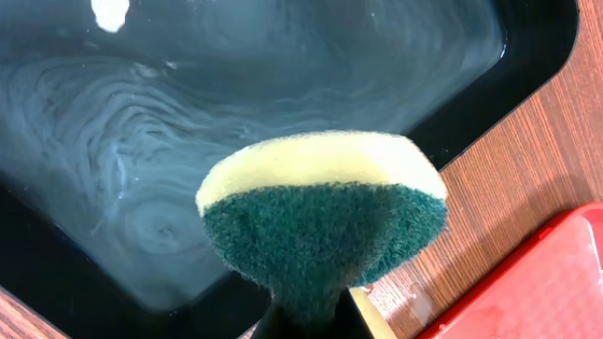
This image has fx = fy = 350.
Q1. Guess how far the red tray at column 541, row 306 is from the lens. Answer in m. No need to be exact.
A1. 0.28

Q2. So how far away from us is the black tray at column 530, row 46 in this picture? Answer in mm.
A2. 188

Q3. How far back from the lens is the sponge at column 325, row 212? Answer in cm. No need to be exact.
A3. 7

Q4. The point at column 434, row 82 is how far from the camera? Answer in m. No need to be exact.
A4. 0.20

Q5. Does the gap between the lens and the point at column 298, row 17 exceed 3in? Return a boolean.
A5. True

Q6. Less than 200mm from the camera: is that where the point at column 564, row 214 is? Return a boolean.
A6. False

